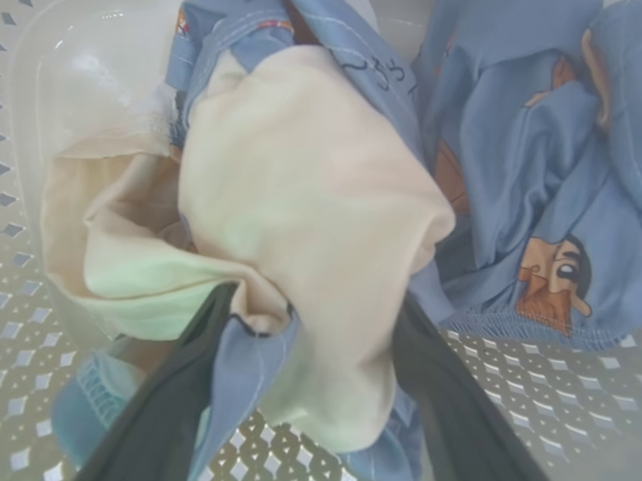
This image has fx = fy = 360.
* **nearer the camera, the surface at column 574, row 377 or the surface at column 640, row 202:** surface at column 640, row 202
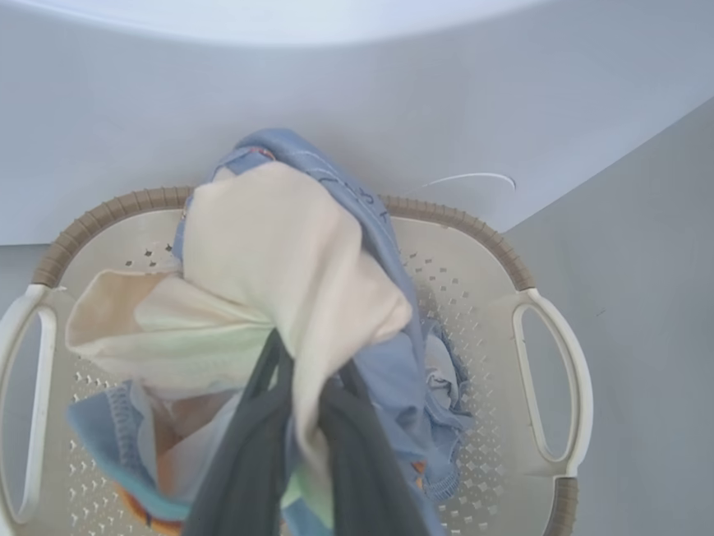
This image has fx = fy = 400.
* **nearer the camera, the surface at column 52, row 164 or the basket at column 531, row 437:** surface at column 52, row 164
